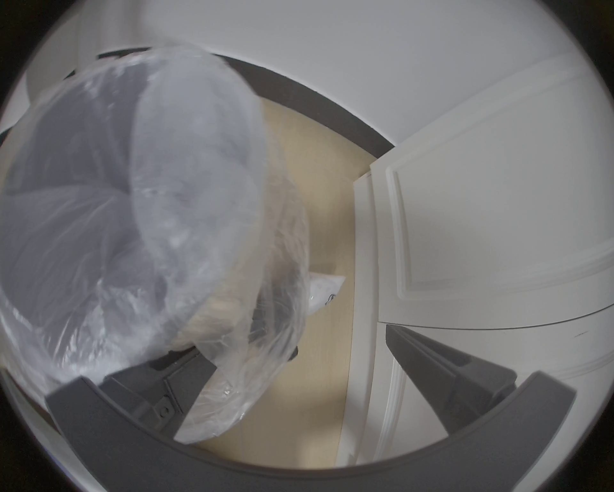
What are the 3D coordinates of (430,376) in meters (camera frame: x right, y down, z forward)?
(0.052, 0.054, 0.048)

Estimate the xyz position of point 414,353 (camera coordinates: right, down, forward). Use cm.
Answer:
(5.1, 5.1, 6.3)

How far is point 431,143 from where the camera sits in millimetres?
252

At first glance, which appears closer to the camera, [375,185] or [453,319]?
[453,319]

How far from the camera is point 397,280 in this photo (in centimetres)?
29.4

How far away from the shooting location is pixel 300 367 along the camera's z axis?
0.984 ft

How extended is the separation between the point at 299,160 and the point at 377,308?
406 millimetres

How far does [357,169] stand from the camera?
1.719ft

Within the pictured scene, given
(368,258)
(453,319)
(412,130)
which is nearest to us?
(453,319)

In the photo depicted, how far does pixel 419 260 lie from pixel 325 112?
1.698 feet

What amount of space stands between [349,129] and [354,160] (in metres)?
0.115

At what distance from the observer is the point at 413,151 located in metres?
0.291

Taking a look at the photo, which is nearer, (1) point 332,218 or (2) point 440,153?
(2) point 440,153

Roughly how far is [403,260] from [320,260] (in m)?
0.178

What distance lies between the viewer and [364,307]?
1.194 feet

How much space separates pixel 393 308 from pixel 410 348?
257 mm

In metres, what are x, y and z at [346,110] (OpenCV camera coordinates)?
(0.125, -0.438, 0.433)

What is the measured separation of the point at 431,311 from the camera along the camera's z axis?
0.716ft

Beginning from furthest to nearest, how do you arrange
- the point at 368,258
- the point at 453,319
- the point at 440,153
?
the point at 368,258, the point at 440,153, the point at 453,319

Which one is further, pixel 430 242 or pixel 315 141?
pixel 315 141

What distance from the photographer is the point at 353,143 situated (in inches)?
21.90

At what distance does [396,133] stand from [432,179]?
0.383 metres

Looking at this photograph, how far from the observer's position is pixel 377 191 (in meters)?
0.380
